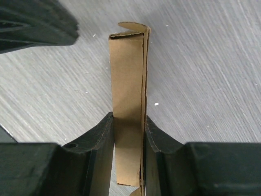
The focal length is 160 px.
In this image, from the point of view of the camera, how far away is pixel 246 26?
185mm

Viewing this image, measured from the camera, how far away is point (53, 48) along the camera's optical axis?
0.617 ft

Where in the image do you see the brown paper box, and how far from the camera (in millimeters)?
[127, 69], 109 millimeters

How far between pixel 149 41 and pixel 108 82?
70 millimetres

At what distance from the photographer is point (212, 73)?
200mm

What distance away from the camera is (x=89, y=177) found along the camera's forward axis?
0.201ft

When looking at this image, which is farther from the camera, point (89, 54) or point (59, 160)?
point (89, 54)

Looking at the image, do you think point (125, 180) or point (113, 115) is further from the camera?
point (125, 180)

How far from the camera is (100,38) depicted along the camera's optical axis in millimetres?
186

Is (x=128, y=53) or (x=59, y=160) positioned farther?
(x=128, y=53)

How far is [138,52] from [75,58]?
115 millimetres

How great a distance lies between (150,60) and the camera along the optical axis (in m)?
0.194

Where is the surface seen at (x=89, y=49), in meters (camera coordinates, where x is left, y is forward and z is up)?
(0.049, 0.189, 0.057)

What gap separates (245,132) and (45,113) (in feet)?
0.919

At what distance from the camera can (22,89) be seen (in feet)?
0.660

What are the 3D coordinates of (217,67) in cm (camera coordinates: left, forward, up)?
(-10.8, 19.8, 3.8)

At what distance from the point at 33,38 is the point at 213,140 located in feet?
0.795

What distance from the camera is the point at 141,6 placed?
0.177 metres
